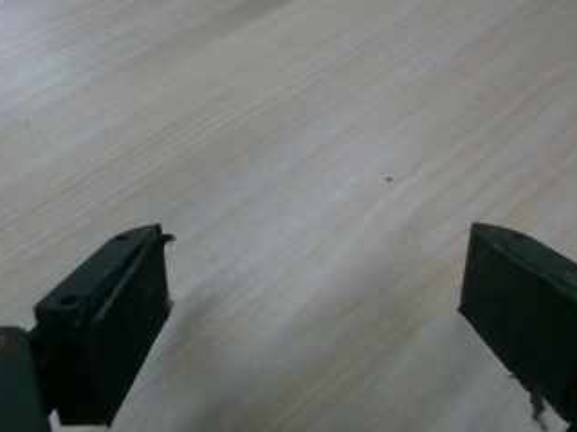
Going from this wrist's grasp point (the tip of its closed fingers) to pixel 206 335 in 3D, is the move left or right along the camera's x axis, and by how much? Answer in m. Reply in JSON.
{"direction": "left", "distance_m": 0.032}

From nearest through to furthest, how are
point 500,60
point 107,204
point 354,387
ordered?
point 354,387 < point 107,204 < point 500,60

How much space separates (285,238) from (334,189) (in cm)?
2.4

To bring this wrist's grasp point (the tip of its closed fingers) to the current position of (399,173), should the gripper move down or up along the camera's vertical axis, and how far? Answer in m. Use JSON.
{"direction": "up", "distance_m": 0.022}

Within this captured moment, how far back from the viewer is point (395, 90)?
14.9 centimetres

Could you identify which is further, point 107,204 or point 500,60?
point 500,60

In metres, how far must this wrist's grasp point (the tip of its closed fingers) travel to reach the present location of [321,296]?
0.02

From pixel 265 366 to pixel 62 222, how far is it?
0.262ft

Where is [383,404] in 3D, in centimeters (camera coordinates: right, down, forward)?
(2.6, 5.1, 10.6)

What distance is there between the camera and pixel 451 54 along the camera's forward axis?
0.513 feet

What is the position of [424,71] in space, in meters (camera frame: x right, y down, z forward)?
(0.053, -0.057, 0.153)

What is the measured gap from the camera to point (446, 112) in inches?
5.70

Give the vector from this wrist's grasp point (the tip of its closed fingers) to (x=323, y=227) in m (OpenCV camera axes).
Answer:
(0.003, -0.004, 0.012)

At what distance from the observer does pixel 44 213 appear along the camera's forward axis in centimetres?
12.7

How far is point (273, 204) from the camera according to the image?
129 mm

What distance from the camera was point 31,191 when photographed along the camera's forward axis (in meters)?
0.13

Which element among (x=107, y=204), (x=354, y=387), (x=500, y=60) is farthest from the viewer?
(x=500, y=60)

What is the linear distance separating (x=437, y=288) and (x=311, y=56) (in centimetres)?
10.0

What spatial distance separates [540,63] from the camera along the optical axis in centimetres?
15.5

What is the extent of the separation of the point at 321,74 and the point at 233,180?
0.06 meters

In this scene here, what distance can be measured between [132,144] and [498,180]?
128 millimetres

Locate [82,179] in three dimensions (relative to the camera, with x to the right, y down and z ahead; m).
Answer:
(-0.070, -0.013, 0.133)

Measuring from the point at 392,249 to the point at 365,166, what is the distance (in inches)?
1.21

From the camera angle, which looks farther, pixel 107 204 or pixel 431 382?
pixel 107 204

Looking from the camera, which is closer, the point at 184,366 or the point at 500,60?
the point at 184,366

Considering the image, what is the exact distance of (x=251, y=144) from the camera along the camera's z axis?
0.455ft

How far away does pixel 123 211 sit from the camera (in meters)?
0.13
